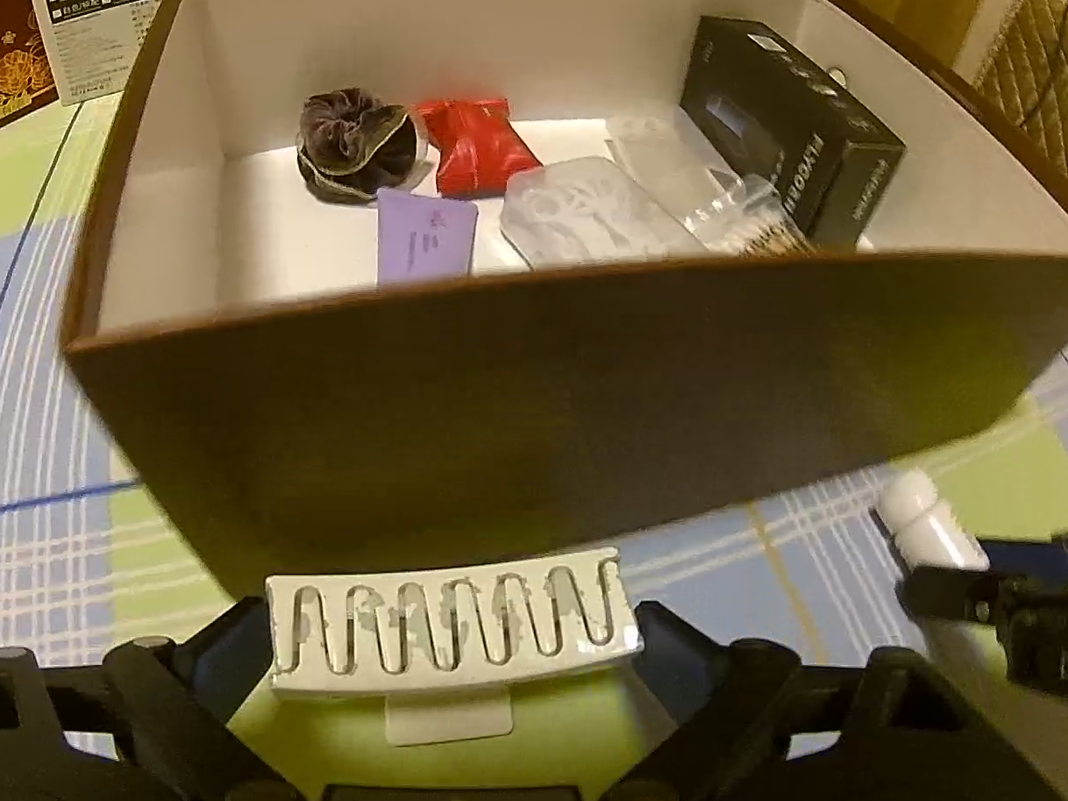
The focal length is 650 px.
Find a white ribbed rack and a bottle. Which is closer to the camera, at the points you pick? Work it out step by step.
White ribbed rack: at (449, 625), depth: about 13.4 cm
Bottle: at (926, 525), depth: about 18.2 cm
Compare the depths: 13.4 < 18.2
Closer to the camera: white ribbed rack
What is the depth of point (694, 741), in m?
0.070
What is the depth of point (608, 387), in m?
0.126
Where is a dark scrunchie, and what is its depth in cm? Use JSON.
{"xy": [352, 143], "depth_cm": 26.1}
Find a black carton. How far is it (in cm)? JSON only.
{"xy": [790, 126], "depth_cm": 24.2}
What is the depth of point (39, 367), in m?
0.231
